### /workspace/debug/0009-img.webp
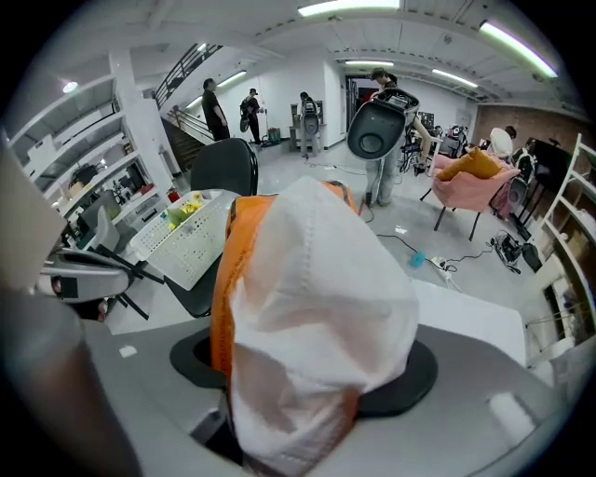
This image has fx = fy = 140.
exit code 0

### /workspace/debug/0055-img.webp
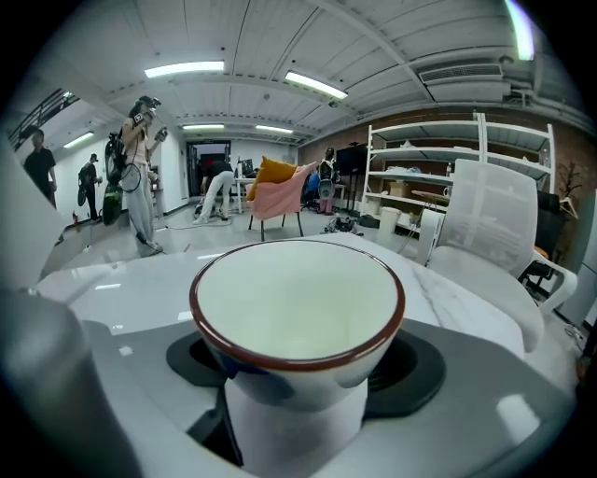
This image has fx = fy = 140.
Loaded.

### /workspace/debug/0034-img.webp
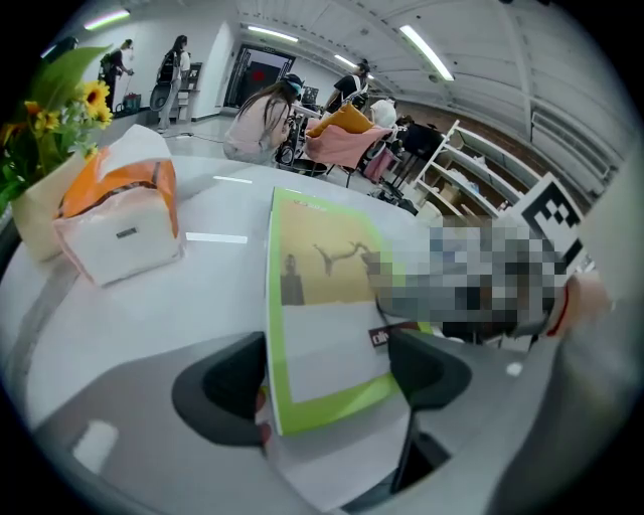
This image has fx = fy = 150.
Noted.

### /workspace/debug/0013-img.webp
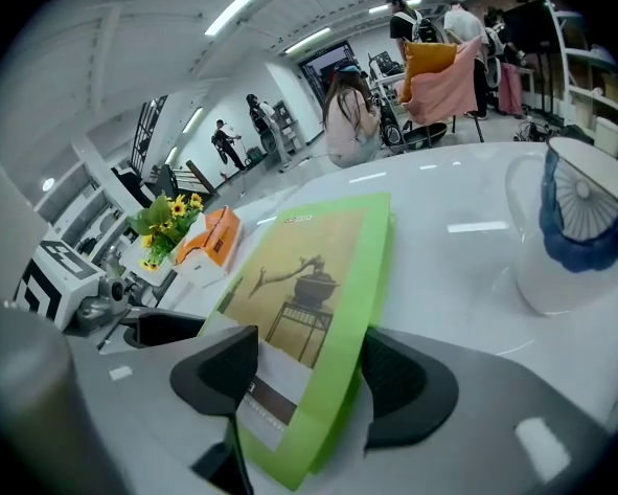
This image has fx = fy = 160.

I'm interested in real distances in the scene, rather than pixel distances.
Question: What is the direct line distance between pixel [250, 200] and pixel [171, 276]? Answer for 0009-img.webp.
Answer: About 46.6 cm apart.

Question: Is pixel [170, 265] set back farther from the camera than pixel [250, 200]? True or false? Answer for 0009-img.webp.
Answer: True

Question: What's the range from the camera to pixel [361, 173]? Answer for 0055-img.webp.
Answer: Its depth is about 286.2 cm.

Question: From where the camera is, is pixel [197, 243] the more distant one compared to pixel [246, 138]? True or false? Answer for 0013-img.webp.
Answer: False

